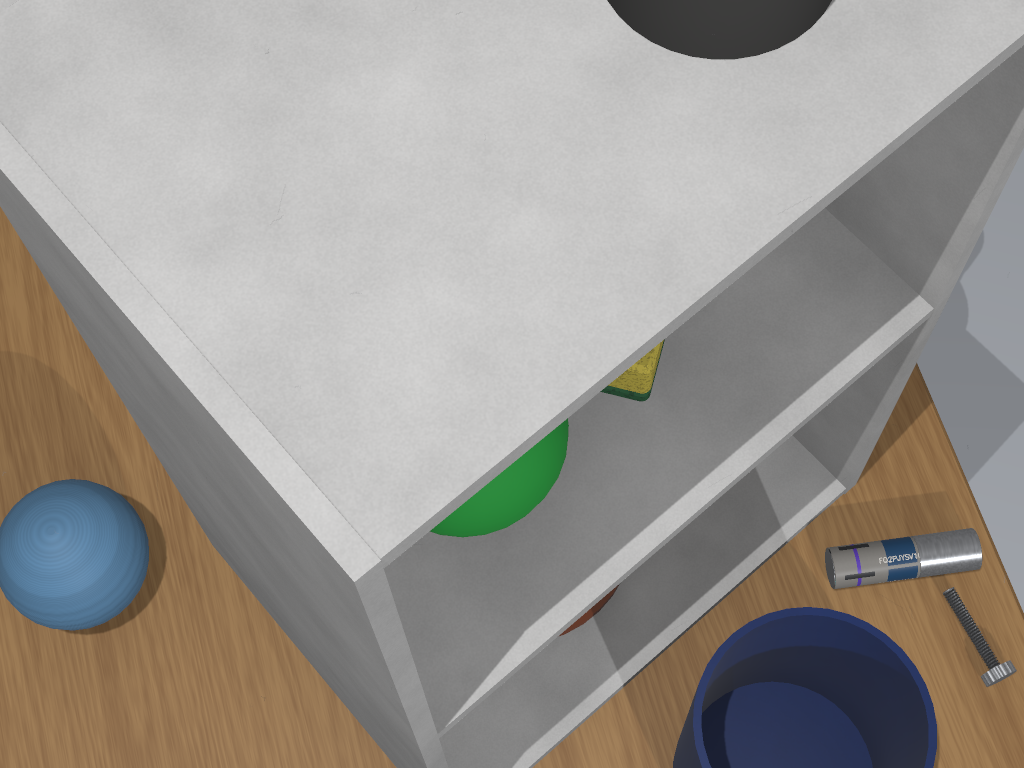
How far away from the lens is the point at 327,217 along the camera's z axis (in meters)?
0.377

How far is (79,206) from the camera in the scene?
37.9 centimetres

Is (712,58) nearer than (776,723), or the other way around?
(712,58)

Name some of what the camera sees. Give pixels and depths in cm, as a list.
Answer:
- bolt [979, 641]: 70.7 cm

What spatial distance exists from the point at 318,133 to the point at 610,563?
0.671 ft

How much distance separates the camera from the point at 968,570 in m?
0.720

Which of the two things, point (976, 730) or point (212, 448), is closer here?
point (212, 448)

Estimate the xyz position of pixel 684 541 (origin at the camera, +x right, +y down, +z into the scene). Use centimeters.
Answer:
(7.6, 7.0, 73.0)

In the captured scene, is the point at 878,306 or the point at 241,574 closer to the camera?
the point at 878,306

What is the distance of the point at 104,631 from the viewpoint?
2.386 ft

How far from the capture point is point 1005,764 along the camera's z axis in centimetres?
69.6

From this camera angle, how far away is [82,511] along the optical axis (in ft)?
2.247

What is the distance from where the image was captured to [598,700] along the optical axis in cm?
70.3

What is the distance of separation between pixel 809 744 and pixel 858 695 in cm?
4.0

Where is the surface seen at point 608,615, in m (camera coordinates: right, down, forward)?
(0.042, 0.101, 0.718)

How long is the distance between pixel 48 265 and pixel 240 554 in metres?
0.185

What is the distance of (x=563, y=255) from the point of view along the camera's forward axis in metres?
0.371
